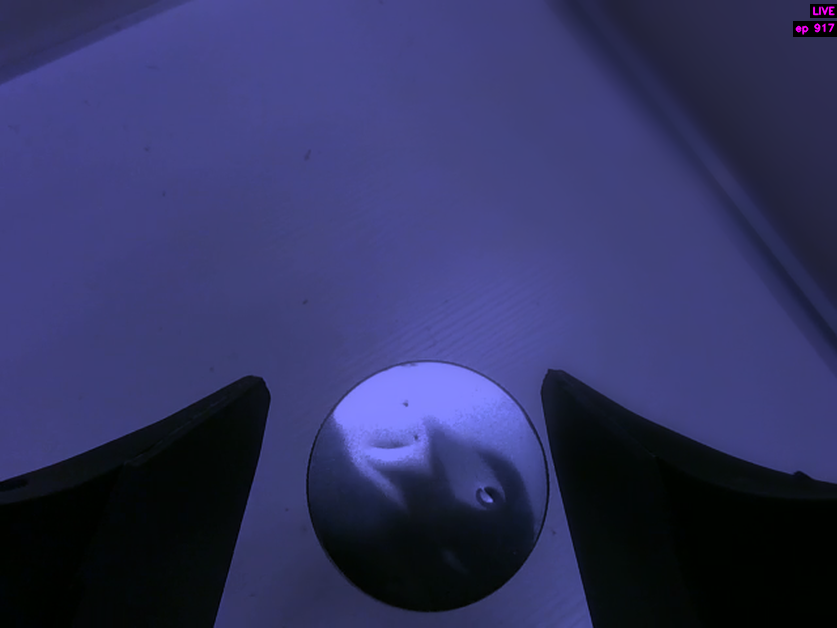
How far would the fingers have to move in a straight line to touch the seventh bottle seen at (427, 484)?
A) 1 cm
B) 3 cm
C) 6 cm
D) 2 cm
B)
